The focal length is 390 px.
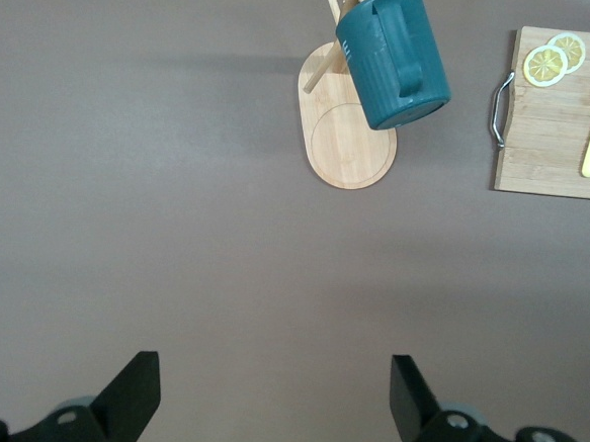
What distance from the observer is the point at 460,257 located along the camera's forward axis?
61.7 cm

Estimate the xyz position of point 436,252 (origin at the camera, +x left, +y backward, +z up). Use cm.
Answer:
(-22.5, -61.7, -5.0)

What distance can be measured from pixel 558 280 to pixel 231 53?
625 millimetres

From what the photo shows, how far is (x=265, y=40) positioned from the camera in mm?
592

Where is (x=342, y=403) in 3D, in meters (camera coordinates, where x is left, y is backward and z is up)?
(-0.079, -0.644, -0.304)

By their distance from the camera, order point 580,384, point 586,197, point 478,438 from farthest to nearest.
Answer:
point 580,384
point 586,197
point 478,438

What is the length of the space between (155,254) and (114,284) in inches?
3.33

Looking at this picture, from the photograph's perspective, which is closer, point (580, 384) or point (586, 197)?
point (586, 197)

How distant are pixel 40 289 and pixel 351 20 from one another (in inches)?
24.43

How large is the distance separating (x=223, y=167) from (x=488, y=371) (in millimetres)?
544

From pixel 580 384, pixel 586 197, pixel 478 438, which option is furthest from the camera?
pixel 580 384

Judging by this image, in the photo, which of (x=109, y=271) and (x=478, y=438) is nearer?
(x=478, y=438)

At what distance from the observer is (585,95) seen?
1.885ft

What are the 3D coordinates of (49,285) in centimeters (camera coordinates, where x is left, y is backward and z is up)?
(39.9, -63.5, -10.5)

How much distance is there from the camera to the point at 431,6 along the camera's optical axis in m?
0.583

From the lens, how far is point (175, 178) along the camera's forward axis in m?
0.614

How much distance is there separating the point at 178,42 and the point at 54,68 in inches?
7.67

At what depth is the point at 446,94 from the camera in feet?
1.079

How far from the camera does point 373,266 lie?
2.038 feet

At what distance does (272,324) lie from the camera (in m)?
0.634

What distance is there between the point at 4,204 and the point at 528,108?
822 millimetres

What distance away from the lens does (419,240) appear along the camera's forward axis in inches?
24.24

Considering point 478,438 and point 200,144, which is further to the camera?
point 200,144
